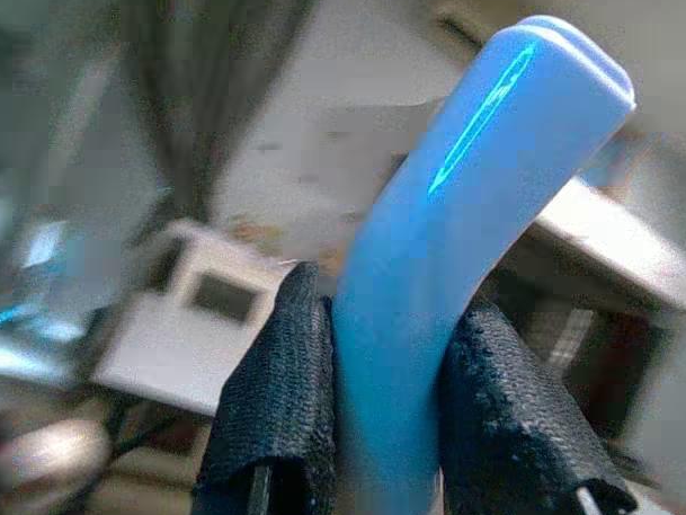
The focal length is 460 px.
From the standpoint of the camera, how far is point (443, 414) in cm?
6.9

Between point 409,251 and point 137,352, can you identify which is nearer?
point 409,251

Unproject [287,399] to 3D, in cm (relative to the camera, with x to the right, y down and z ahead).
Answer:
(-0.7, 1.8, 5.7)

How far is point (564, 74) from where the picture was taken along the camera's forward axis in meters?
0.066

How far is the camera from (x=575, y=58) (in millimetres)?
65

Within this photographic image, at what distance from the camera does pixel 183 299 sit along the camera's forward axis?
0.873 metres

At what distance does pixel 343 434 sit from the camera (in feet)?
0.242

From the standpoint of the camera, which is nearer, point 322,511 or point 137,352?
point 322,511

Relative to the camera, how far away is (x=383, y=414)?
7.2 cm

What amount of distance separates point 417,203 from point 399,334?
0.066 feet

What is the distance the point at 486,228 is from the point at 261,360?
0.125 ft

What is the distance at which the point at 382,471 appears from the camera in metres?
0.074

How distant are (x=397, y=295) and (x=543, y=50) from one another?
0.135 ft

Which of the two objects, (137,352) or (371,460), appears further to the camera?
(137,352)

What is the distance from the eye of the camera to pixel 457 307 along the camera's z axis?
0.231ft

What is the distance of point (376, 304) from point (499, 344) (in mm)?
18

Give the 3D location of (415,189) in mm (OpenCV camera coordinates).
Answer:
(11, -10, 69)

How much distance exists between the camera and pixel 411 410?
0.072 meters

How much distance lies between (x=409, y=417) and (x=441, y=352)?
0.012 metres

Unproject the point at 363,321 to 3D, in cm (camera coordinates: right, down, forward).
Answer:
(0.3, 1.0, 7.1)

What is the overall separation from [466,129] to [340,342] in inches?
1.48
